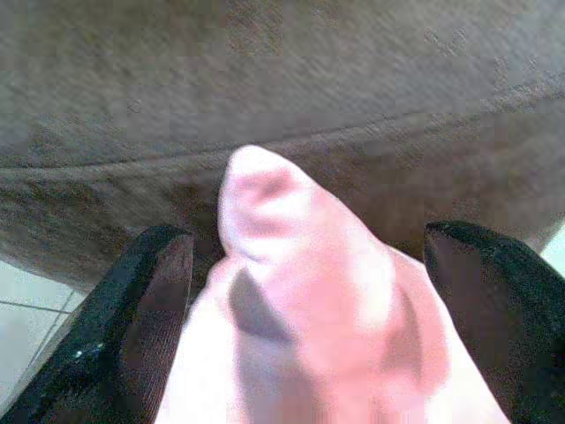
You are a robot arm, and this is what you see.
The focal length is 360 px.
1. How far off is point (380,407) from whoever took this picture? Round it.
5 in
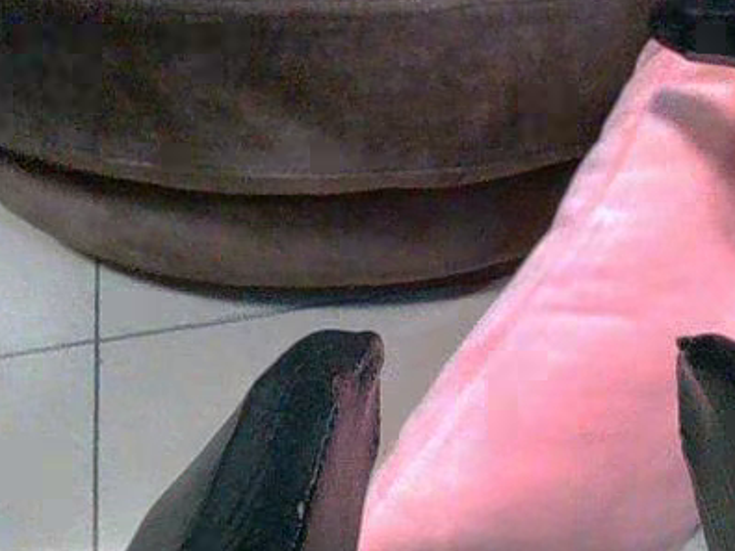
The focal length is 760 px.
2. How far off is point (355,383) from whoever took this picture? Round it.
3 in
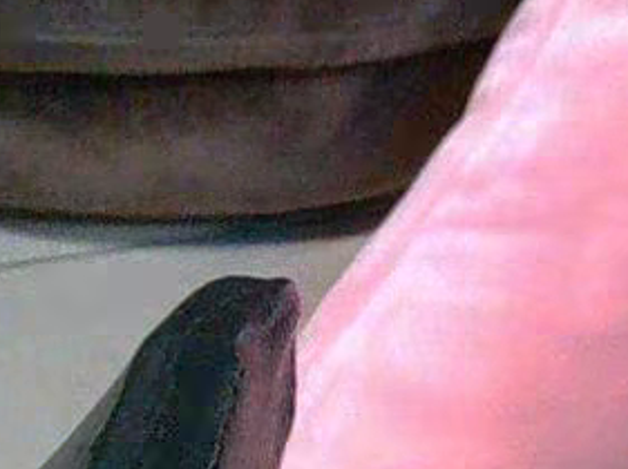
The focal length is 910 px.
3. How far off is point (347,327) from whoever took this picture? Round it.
14 in
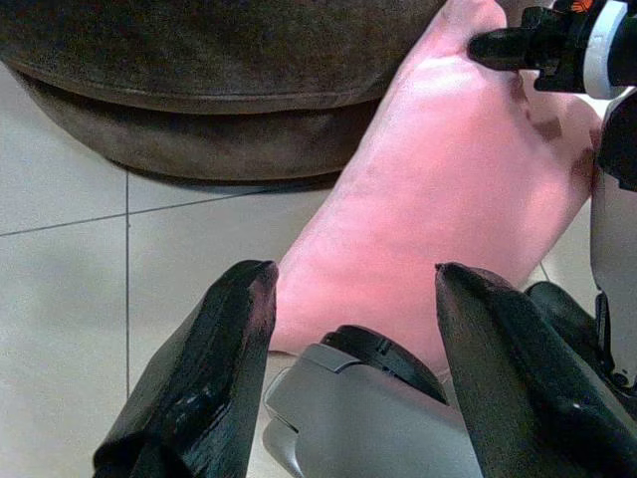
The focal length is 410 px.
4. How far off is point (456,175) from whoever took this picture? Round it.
14 in
